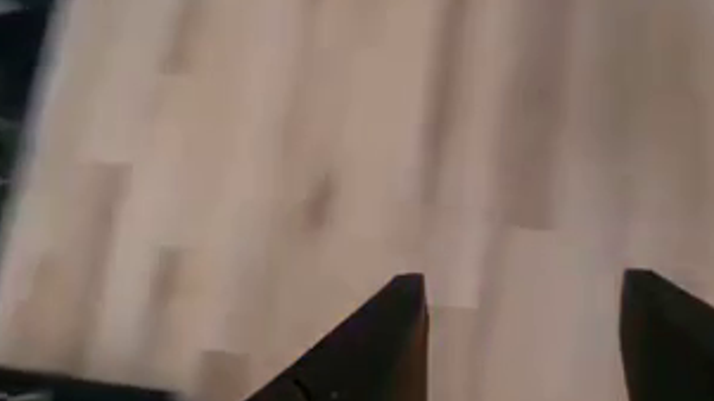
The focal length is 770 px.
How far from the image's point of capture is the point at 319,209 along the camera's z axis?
50.4cm

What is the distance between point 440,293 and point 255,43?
0.738ft

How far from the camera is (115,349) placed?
537 millimetres

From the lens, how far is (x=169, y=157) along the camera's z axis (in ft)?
1.83

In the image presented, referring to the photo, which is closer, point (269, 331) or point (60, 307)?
point (269, 331)

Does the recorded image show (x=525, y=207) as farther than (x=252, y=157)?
No

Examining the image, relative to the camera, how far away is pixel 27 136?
2.006 ft

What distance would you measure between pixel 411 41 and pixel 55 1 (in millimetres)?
306

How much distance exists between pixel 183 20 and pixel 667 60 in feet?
1.13

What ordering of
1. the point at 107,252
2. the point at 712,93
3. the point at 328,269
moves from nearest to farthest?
the point at 712,93 < the point at 328,269 < the point at 107,252

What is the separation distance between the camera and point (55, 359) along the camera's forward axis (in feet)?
1.81

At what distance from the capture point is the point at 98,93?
0.60 m

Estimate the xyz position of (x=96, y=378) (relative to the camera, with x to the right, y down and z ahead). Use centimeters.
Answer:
(-16.9, 11.6, 53.7)

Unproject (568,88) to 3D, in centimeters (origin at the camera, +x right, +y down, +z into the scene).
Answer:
(13.0, -6.8, 45.7)

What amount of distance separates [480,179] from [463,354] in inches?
4.14

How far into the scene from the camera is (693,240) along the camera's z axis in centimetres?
40.9

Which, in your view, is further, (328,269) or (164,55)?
(164,55)

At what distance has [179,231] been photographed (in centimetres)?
54.0

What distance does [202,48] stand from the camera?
1.867ft

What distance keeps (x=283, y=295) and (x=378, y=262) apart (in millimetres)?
66

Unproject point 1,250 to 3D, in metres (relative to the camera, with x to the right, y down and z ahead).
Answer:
(-0.253, 0.035, 0.595)

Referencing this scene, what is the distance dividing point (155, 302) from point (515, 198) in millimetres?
250

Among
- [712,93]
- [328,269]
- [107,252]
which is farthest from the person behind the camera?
[107,252]
